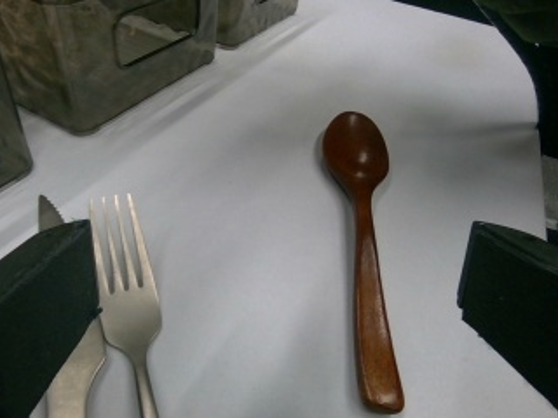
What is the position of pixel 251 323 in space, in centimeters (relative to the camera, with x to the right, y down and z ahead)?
(-1.2, 4.8, 15.9)

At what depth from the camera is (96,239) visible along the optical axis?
17.0 cm

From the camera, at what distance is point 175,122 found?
0.809ft

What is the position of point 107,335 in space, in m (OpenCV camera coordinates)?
(-0.066, 0.049, 0.140)

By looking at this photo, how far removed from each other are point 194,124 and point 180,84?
5.2 cm

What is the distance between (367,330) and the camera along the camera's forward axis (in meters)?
0.158

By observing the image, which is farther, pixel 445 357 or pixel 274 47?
pixel 274 47

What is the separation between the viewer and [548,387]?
0.074 metres

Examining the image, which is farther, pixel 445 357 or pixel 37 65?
pixel 37 65

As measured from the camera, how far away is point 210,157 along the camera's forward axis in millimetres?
229

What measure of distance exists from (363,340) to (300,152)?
13.2cm

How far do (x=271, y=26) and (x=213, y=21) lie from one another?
11.8 cm

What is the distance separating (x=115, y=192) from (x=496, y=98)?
0.339 meters

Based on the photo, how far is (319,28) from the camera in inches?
16.07

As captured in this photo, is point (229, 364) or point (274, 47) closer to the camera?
point (229, 364)

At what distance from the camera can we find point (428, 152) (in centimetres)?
27.7

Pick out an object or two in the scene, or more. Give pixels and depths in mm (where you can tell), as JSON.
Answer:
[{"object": "metal fork", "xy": [128, 289], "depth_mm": 157}, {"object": "serrated knife", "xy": [79, 349]}]

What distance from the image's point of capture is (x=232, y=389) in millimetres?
138
